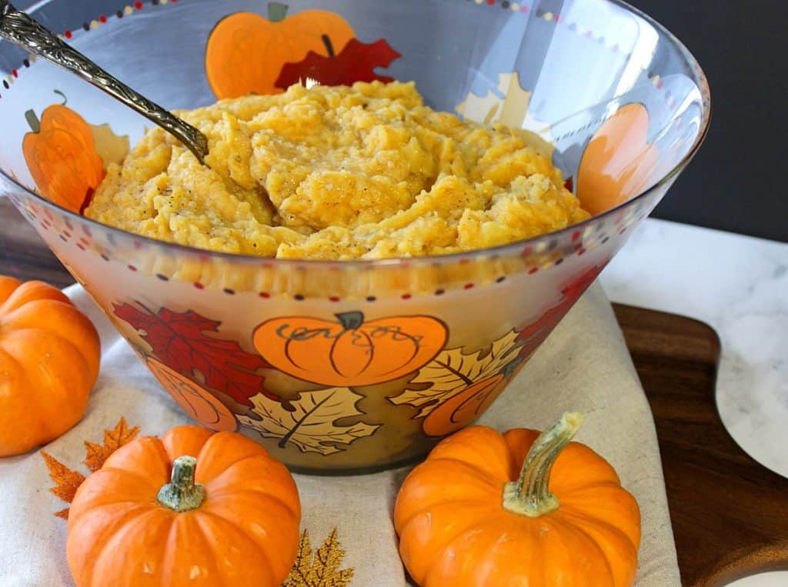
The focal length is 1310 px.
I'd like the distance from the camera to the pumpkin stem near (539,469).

Estimated at 403 millimeters.

